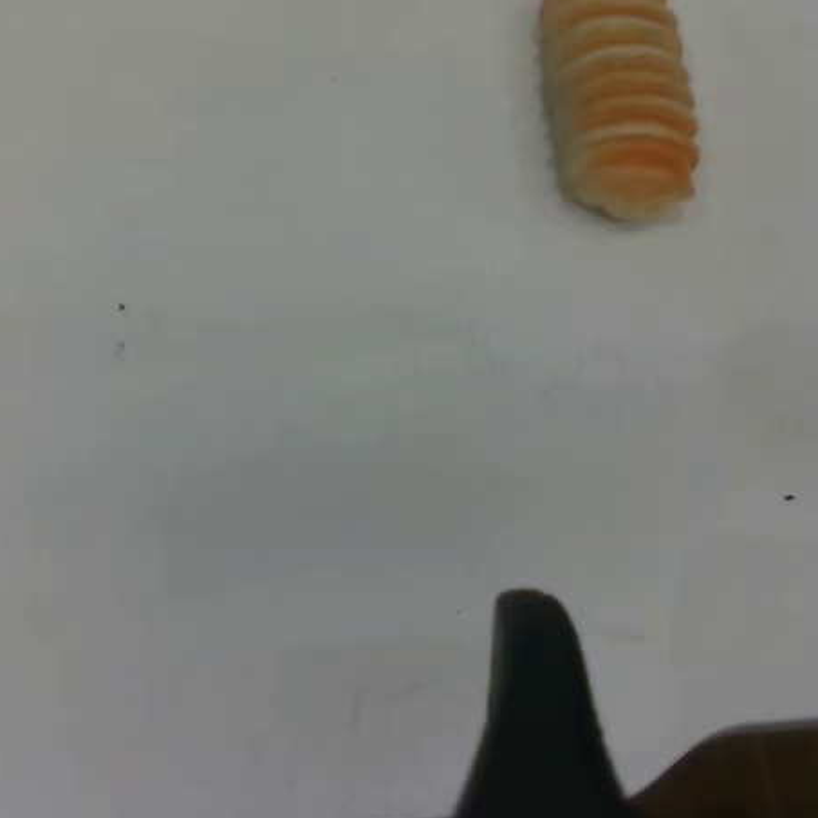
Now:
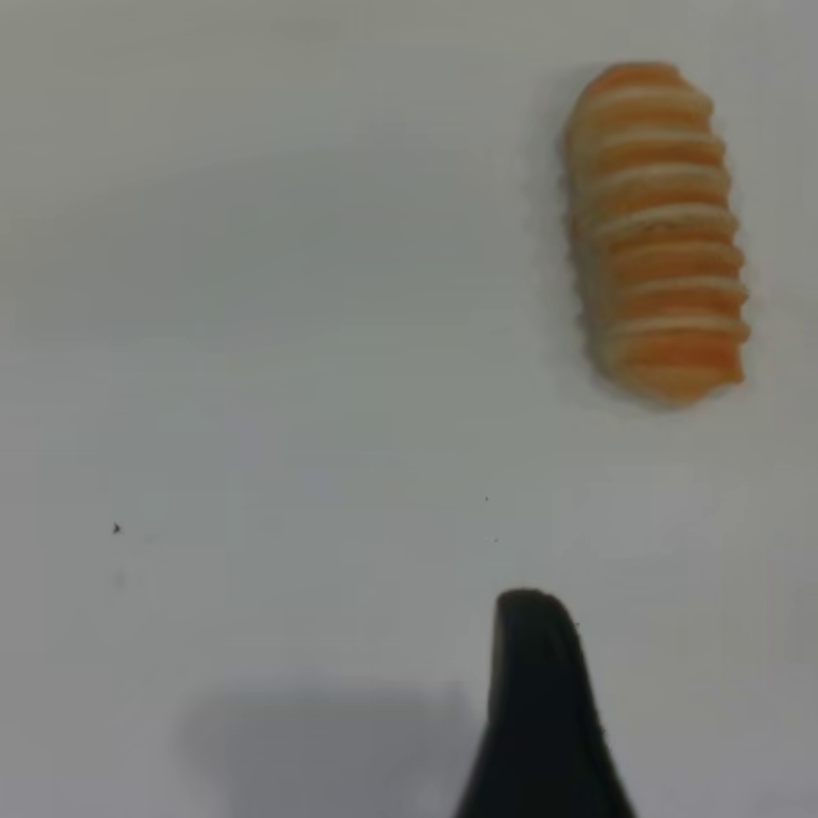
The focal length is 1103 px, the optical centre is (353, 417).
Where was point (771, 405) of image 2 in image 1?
[723, 230]
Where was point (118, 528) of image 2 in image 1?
[121, 306]
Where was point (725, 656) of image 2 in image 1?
[681, 428]
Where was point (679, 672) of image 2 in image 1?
[639, 440]
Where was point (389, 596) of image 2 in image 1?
[369, 371]
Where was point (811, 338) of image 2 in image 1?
[759, 180]
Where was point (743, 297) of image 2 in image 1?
[694, 126]
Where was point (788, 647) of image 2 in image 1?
[741, 422]
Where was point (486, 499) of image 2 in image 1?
[462, 296]
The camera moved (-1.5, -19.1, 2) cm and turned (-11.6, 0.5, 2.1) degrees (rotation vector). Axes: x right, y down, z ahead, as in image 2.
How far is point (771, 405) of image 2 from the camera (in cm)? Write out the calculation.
In image 1: (723, 230)
Lens distortion: small
Corrected for the turn = (723, 230) rotated by (11.6, -0.5, -2.1) degrees = (722, -25)
Parallax in y = -25 - 405 = -430 px
Pixels from centre = -25 - 417 = -442 px
Depth = (focal length * move down - pixels from centre * move ahead) / parallax = (1103 * (-19.1) - (-442) * 2) / (-430) = (-21067.3 - (-884)) / (-430) = -20183.3 / (-430) = 46.9 cm
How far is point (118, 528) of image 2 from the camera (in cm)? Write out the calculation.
In image 1: (121, 306)
Lens distortion: small
Corrected for the turn = (121, 306) rotated by (11.6, -0.5, -2.1) degrees = (93, 81)
Parallax in y = 81 - 528 = -447 px
Pixels from centre = 81 - 417 = -336 px
Depth = (focal length * move down - pixels from centre * move ahead) / parallax = (1103 * (-19.1) - (-336) * 2) / (-447) = (-21067.3 - (-672)) / (-447) = -20395.3 / (-447) = 45.6 cm
